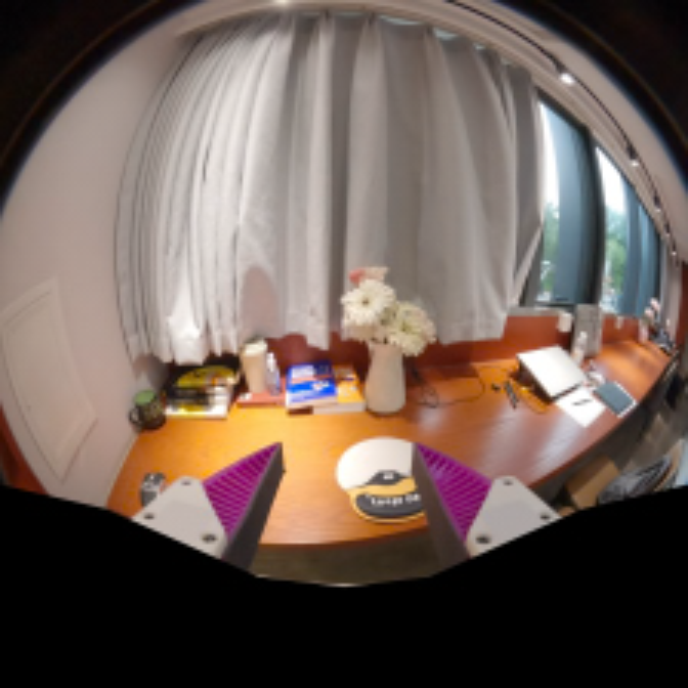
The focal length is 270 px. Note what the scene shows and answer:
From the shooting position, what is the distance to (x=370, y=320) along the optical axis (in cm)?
58.5

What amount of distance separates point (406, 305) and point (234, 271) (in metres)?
0.44

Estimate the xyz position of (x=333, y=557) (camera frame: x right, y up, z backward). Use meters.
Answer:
(-0.052, -0.984, -0.934)

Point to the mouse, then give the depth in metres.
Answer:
(379, 480), 0.529 metres

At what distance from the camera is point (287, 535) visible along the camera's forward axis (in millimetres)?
403

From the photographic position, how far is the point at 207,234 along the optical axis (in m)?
0.55

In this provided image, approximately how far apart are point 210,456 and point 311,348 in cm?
48.3

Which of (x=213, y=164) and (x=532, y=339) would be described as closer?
(x=213, y=164)

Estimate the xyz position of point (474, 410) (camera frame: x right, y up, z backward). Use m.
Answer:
(0.401, -0.206, -0.745)

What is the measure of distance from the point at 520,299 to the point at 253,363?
1.05 meters

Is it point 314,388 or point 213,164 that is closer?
point 213,164

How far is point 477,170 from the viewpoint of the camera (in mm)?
636

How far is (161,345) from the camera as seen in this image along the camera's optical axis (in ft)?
1.97

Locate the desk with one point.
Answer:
(216, 468)

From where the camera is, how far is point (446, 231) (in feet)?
2.24

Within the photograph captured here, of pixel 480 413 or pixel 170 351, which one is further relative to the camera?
pixel 480 413

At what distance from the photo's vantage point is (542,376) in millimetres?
785

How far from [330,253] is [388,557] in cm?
126.5

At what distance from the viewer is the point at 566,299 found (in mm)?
1060
